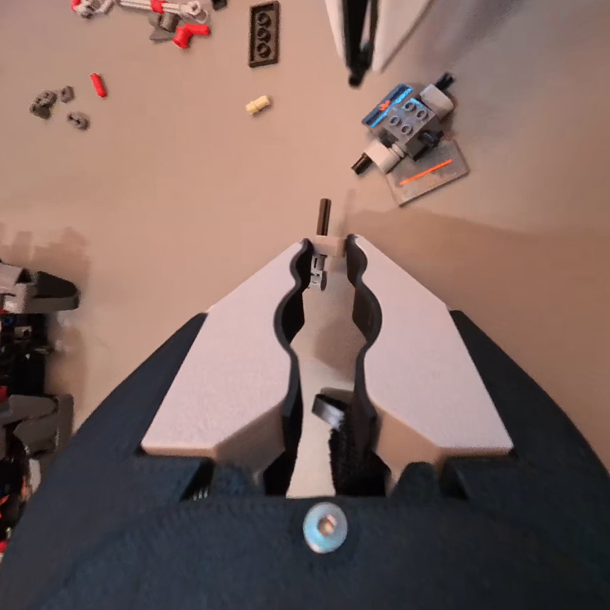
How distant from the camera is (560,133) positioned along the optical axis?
0.132 meters

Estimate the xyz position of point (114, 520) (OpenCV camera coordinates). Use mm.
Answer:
(-28, 32, 58)

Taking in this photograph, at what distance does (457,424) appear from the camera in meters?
0.067

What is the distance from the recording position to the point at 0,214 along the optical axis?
0.256 meters

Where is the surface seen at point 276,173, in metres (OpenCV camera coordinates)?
(-0.013, -0.069, 0.180)

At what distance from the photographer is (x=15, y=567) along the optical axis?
0.055 metres

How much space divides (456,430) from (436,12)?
179 millimetres

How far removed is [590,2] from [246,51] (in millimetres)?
157

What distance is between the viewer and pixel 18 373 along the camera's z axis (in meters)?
0.229

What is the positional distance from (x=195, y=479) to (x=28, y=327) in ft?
0.728

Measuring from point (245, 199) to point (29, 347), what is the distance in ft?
0.504

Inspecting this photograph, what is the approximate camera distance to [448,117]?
148 millimetres

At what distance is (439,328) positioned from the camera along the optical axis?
8.7 cm

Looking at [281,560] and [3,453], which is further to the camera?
[3,453]

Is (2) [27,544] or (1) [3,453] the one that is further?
(1) [3,453]

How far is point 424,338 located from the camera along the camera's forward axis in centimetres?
8.5

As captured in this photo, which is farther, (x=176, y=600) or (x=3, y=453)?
(x=3, y=453)

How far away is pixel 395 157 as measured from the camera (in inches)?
5.92

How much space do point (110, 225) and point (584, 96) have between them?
0.246 meters

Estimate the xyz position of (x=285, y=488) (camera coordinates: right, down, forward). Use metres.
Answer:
(-0.007, 0.086, 0.178)

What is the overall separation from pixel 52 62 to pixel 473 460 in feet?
1.054
